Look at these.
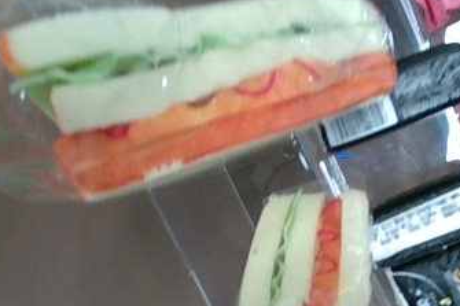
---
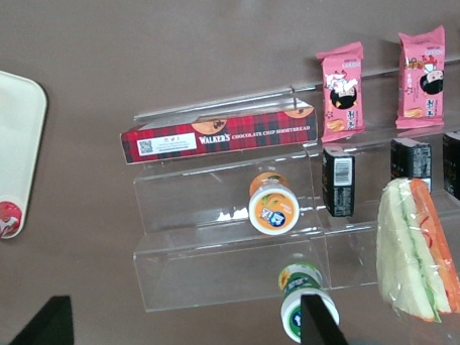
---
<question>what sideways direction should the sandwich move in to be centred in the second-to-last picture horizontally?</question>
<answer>right</answer>
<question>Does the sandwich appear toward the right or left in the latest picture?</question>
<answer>right</answer>
